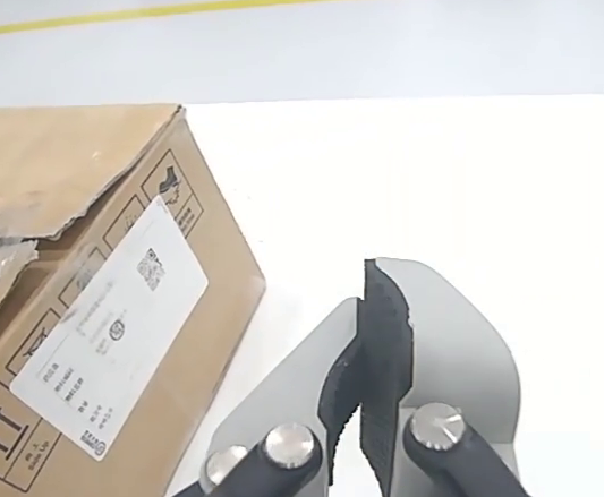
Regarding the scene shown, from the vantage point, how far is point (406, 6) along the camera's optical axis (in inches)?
82.85

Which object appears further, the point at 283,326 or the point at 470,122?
the point at 470,122

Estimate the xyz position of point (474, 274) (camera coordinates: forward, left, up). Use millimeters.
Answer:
(404, -126, -21)

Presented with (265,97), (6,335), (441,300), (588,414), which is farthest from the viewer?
(265,97)

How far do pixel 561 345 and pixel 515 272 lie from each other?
0.235ft

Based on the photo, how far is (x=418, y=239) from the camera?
44.4 cm

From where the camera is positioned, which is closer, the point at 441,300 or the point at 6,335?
the point at 441,300

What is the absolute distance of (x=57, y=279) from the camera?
0.27 metres

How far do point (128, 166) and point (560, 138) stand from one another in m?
0.37

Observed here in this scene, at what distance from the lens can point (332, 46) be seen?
200.9cm

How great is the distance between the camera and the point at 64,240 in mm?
281

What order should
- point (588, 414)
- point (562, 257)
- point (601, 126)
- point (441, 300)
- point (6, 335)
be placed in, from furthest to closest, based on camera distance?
point (601, 126)
point (562, 257)
point (588, 414)
point (6, 335)
point (441, 300)

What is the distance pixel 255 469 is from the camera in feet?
0.27

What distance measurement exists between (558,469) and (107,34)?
271.1cm

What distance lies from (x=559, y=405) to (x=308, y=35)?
79.07 inches

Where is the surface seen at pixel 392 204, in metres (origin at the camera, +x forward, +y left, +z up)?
(0.481, -0.074, 0.037)

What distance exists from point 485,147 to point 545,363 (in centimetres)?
23.5

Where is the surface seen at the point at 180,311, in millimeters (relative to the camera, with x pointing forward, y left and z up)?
(347, 78, -41)

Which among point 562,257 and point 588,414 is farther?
point 562,257

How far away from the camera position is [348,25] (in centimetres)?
210.2

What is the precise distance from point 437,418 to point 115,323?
248 millimetres

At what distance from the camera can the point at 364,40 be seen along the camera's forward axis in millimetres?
1992

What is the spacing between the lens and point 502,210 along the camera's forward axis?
44.1 cm
